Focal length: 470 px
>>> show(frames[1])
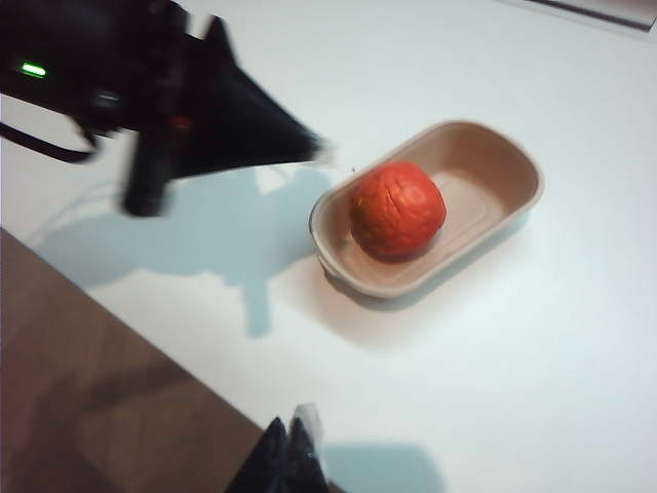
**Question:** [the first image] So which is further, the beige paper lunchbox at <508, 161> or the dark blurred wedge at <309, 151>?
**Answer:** the beige paper lunchbox

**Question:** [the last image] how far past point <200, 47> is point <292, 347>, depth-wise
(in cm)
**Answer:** 14.8 centimetres

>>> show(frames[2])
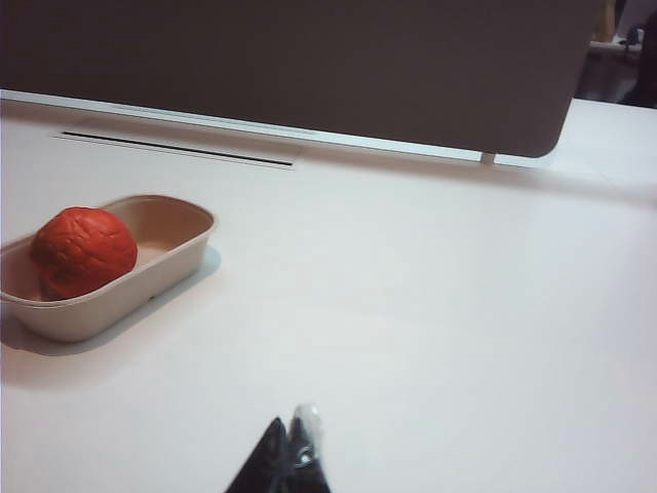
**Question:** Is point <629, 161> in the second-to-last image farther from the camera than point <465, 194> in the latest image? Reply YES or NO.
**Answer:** NO

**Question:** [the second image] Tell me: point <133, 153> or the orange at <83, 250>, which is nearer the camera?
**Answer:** the orange at <83, 250>

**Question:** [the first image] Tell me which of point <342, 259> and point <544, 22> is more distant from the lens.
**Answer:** point <544, 22>

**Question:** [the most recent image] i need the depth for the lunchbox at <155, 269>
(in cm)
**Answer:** 37.1 centimetres

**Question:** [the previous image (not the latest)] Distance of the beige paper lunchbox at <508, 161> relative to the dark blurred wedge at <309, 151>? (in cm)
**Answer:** 21.1 centimetres

